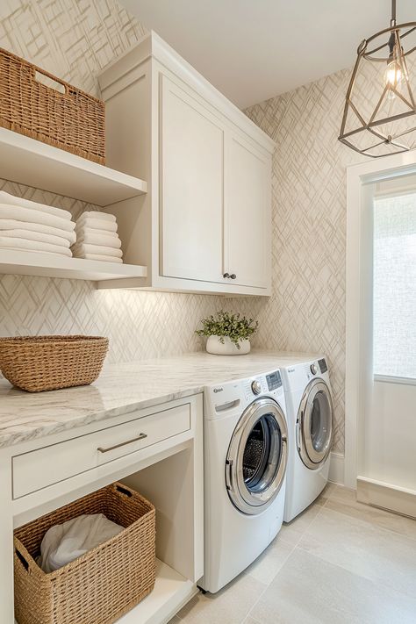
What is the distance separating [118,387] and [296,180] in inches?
78.5

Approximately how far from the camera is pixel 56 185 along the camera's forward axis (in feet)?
5.11

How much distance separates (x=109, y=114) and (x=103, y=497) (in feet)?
6.22

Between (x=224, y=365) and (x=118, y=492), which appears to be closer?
(x=118, y=492)

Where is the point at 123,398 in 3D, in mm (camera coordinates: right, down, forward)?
(-288, 293, 1191)

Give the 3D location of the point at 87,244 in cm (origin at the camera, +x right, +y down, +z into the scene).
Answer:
(-51, -28, 147)

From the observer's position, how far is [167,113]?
5.51ft

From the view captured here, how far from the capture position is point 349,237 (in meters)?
2.27

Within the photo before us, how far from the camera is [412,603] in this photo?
55.6 inches

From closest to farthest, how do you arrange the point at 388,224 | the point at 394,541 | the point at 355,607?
1. the point at 355,607
2. the point at 394,541
3. the point at 388,224

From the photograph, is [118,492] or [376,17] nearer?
[118,492]

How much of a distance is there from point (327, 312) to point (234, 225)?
0.88m

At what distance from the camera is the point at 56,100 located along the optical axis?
1341 mm

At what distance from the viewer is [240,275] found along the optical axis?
7.46 ft

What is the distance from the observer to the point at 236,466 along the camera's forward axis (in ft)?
4.81

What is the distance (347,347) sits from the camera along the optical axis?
2.29 metres

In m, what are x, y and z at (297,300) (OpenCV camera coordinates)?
(0.65, -0.08, 2.55)

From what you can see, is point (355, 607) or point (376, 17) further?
point (376, 17)

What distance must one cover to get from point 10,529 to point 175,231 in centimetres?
133

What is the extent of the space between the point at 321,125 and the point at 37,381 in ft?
7.83

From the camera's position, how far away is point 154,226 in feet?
5.38

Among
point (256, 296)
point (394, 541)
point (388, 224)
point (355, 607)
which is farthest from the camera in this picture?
point (256, 296)

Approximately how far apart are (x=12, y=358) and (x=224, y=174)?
1.54 meters
